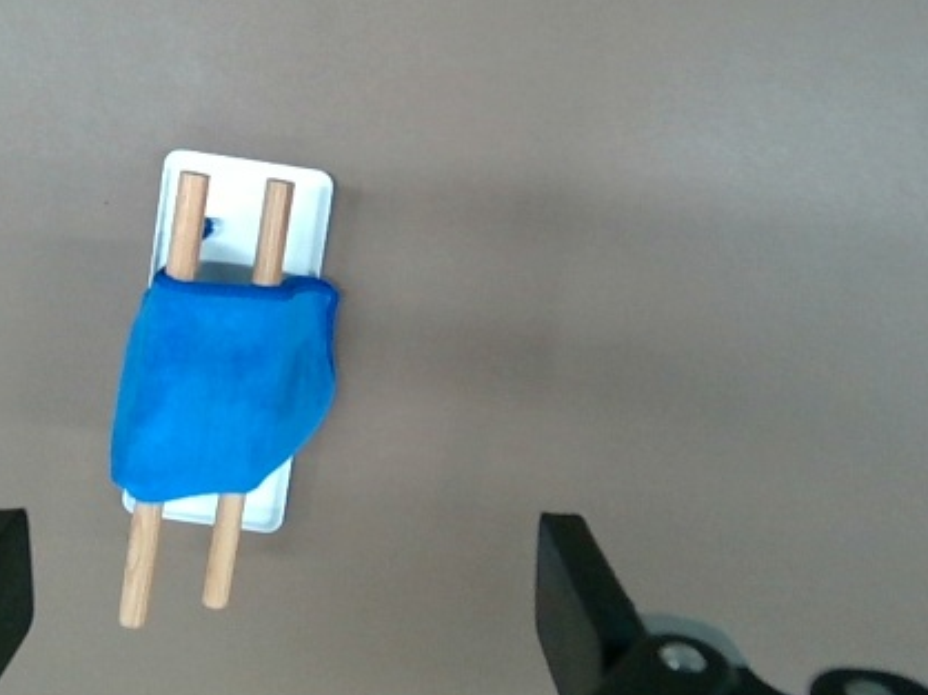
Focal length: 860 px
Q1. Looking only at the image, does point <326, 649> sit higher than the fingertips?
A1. no

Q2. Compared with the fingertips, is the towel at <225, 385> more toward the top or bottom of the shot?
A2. top

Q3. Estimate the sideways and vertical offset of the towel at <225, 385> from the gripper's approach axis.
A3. left 0.047 metres / down 0.035 metres

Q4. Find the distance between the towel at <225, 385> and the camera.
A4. 0.437 metres

